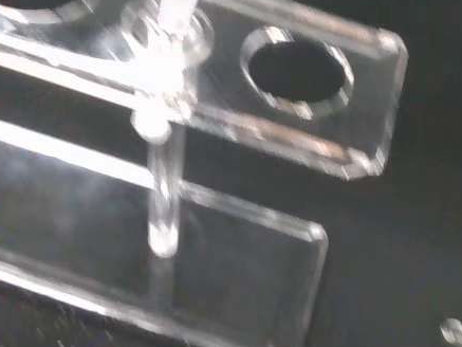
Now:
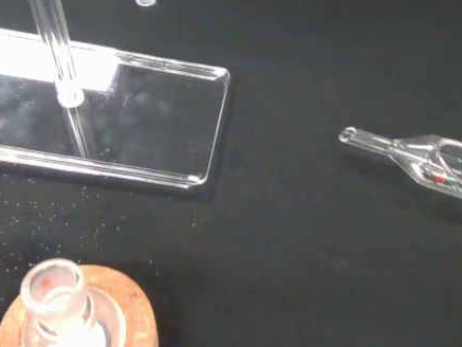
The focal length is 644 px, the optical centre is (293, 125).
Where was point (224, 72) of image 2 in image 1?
[322, 234]
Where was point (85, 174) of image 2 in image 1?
[166, 336]
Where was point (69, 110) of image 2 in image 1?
[158, 257]
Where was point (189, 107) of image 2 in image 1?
[283, 270]
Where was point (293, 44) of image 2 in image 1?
[396, 211]
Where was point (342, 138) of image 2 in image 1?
[447, 337]
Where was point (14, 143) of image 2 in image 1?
[97, 288]
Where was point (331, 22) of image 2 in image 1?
[437, 191]
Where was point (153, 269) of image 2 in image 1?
out of view
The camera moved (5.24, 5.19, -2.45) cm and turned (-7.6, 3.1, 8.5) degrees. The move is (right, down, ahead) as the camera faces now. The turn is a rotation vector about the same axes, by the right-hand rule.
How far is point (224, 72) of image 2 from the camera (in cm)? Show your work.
Match in image 1: (322, 234)
Lens distortion: small
Corrected for the turn = (322, 234) rotated by (7.6, -3.1, -8.5) degrees = (296, 145)
Disparity in y = 145 − 72 = 73 px
Pixels from centre = 145 − 125 = 20 px
Depth = (focal length × move down − pixels from centre × move ahead) / disparity = (644 × 5.19 − 20 × (-2.45)) / 73 = (3342.36 − (-49)) / 73 = 3391.36 / 73 = 46.5 cm
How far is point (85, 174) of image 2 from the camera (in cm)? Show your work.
Match in image 1: (166, 336)
Lens distortion: small
Corrected for the turn = (166, 336) rotated by (7.6, -3.1, -8.5) degrees = (160, 265)
Disparity in y = 265 − 174 = 91 px
Pixels from centre = 265 − 125 = 140 px
Depth = (focal length × move down − pixels from centre × move ahead) / disparity = (644 × 5.19 − 140 × (-2.45)) / 91 = (3342.36 − (-343)) / 91 = 3685.36 / 91 = 40.5 cm
